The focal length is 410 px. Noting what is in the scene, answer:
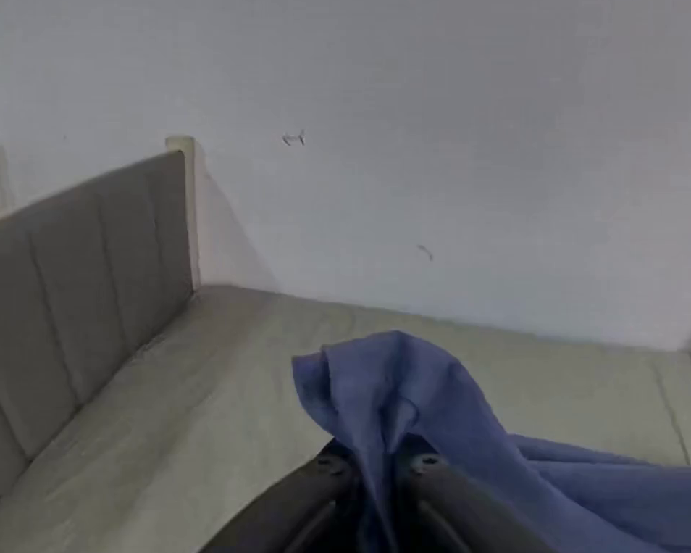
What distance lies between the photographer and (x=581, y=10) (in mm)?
644

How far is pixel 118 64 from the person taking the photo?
34.20 inches

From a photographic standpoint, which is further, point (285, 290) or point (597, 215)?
point (285, 290)

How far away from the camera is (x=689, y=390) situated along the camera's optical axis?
746 millimetres

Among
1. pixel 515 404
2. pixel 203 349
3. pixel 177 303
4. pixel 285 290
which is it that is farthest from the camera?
pixel 285 290

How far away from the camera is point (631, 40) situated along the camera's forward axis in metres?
0.642

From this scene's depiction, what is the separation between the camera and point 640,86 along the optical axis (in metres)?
0.681

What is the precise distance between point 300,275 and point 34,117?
967 millimetres

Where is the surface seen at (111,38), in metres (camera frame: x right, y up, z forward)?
(-0.615, 0.603, 0.841)

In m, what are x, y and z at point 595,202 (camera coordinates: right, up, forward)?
(0.569, 0.169, 0.817)

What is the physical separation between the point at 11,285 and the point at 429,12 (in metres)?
0.884

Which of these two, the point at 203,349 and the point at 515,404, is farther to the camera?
the point at 203,349

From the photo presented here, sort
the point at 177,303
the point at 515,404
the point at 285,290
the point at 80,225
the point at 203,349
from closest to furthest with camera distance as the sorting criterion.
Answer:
the point at 80,225, the point at 515,404, the point at 203,349, the point at 177,303, the point at 285,290

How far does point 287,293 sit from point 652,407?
922 mm

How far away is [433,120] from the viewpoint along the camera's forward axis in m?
0.818

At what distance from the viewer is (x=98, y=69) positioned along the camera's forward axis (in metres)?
0.881

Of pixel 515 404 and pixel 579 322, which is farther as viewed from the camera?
pixel 579 322

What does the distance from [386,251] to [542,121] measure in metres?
0.464

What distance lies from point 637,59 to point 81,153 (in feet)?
4.683

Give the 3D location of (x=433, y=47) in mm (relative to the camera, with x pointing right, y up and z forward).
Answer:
(175, 472, 751)

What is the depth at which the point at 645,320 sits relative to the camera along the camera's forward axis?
0.906m

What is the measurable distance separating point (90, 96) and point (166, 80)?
264mm

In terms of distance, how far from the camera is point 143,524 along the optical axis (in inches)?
17.84
